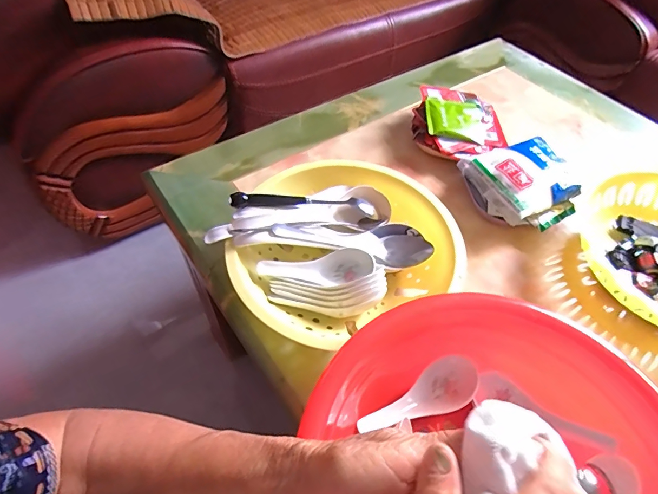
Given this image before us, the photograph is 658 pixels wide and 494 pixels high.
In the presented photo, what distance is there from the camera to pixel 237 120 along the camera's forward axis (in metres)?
1.05

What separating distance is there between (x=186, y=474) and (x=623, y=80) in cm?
134.7

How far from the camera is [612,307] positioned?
0.50 meters

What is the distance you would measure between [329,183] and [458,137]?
23.0cm

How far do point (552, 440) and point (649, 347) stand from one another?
0.35 m

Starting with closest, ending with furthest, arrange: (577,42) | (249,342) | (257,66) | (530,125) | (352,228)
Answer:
(249,342), (352,228), (530,125), (257,66), (577,42)

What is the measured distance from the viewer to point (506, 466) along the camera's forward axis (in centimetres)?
20.7

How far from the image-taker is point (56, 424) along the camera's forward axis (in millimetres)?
279

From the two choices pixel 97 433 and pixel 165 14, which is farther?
pixel 165 14

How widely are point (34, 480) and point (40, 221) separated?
167.8 cm

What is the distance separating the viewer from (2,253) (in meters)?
1.58

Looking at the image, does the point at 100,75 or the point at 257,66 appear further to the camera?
the point at 257,66

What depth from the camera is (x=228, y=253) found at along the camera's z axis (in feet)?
1.42

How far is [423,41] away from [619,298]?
102.5 centimetres

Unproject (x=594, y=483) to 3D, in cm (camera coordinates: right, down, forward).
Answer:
(22.3, 19.9, 34.4)

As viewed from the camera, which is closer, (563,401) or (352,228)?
(563,401)

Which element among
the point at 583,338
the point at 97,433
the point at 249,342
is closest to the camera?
the point at 97,433

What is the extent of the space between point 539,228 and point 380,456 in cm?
41.5

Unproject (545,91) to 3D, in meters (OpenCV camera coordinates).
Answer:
(0.400, -0.287, 0.760)

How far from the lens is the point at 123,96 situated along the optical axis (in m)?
0.89

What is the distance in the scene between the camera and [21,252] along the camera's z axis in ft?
5.26

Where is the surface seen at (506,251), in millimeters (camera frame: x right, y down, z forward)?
(226, 6, 523)

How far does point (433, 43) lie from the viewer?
1.26 meters
